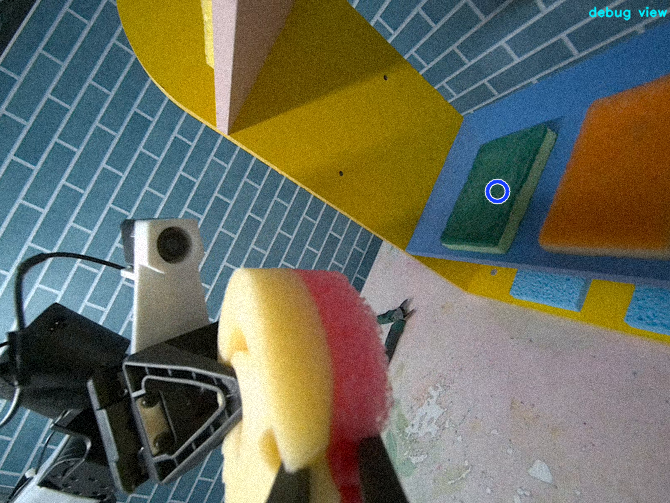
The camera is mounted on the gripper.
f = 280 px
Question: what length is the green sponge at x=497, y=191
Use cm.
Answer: 12.3 centimeters

